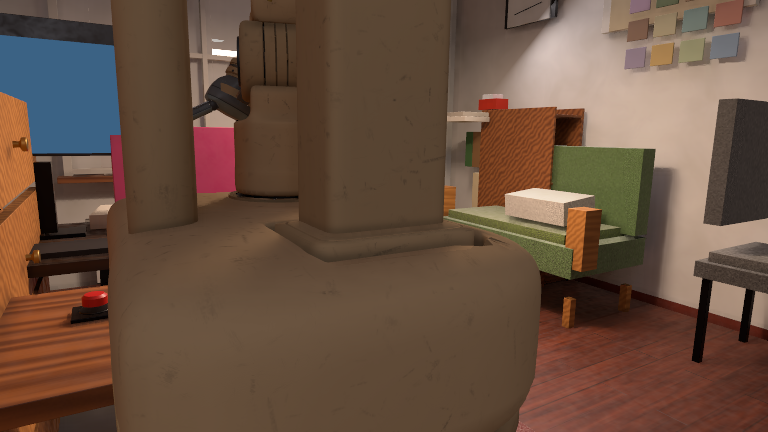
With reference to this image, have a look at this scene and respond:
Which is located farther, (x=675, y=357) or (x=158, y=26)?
(x=675, y=357)

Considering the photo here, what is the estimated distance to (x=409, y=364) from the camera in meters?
0.28

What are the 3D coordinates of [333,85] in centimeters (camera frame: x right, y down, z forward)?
(-3.3, -8.5, 31.2)

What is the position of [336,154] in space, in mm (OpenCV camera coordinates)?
(-32, -41, 320)

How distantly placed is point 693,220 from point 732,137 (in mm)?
968

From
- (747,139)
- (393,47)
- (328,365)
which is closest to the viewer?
(328,365)

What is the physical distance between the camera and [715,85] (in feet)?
9.45

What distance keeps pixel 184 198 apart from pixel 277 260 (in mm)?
131

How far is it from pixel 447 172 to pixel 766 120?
2.98 m

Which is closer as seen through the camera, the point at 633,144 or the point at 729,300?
the point at 729,300

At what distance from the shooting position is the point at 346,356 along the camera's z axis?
25.3 cm

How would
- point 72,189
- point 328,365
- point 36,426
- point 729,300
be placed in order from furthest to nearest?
point 72,189 → point 729,300 → point 36,426 → point 328,365

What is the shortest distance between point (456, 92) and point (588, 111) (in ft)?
5.26

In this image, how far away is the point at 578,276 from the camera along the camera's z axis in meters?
2.79

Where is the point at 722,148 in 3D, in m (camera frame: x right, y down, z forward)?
(1.608, -0.321, 2.268)

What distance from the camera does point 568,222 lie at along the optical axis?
9.025ft

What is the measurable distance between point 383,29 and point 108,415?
2104 mm

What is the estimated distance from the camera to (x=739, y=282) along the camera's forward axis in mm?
2239

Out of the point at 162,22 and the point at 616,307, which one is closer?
the point at 162,22

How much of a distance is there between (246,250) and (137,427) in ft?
0.36

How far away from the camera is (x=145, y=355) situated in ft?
0.73

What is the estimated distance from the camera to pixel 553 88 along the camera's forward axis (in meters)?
3.89

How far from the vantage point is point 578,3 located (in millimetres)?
3637
